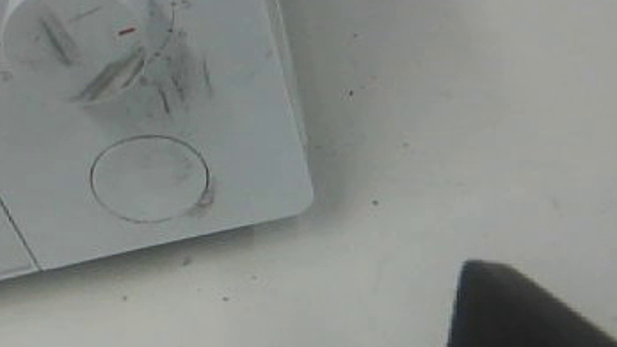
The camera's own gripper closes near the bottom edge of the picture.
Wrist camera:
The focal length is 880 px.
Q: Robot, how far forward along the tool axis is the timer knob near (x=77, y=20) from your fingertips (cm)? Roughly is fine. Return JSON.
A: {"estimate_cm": 11}
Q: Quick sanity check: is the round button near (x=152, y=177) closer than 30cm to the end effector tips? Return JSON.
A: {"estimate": true}
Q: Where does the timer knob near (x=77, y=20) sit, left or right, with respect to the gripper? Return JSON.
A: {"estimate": "left"}
